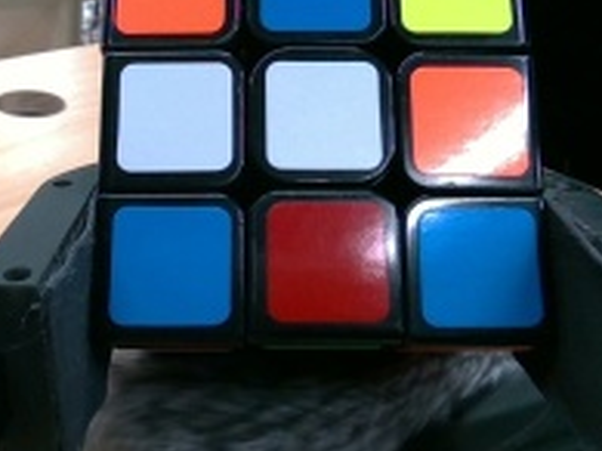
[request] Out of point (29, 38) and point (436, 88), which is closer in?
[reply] point (436, 88)
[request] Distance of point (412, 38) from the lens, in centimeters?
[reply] around 9.4 cm
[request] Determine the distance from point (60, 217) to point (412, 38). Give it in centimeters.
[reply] around 5.3 cm
